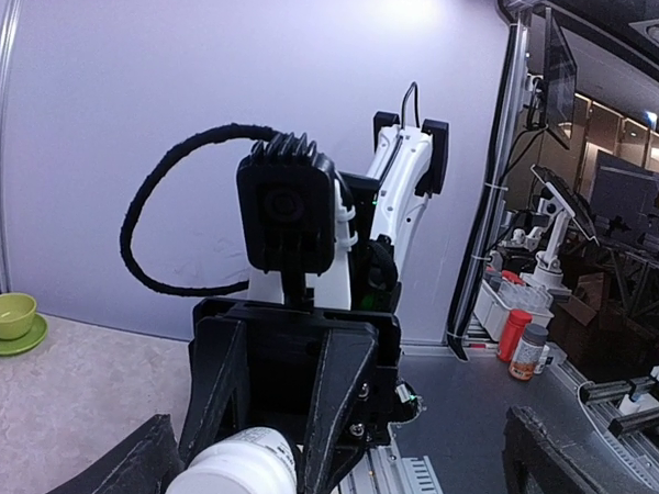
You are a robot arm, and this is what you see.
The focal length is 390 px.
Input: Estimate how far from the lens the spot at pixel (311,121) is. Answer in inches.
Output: 25.8
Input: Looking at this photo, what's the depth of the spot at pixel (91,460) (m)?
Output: 0.357
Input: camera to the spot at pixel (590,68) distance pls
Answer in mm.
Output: 3258
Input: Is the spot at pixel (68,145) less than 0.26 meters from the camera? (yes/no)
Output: no
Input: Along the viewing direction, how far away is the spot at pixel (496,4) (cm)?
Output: 61.2
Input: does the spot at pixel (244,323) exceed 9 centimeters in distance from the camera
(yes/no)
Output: yes
